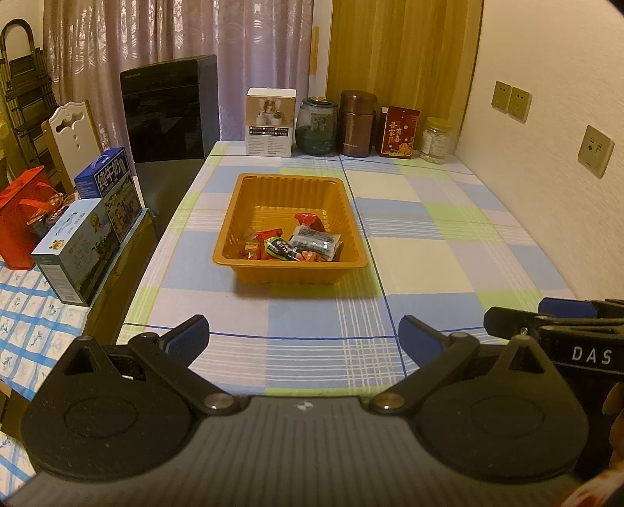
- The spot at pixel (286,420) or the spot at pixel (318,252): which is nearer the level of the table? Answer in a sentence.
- The spot at pixel (318,252) is lower.
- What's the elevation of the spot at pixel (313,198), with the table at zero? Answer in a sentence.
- Its height is 1.9 cm.
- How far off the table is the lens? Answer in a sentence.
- It's 33.2 cm up.
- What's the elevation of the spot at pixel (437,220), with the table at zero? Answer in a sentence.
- Its height is 0.0 cm.
